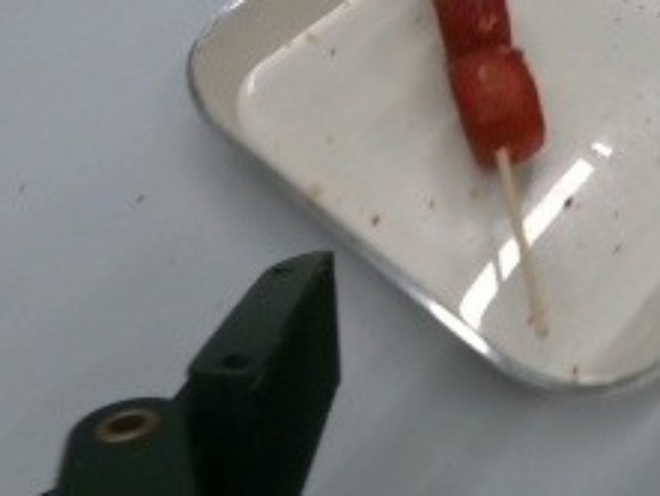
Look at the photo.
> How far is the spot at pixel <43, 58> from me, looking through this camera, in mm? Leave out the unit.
214
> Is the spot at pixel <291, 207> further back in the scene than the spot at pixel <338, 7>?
Nope.
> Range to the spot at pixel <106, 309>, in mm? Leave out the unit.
172
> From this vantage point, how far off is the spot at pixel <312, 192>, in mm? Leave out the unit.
178
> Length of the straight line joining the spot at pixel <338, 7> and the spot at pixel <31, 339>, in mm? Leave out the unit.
129
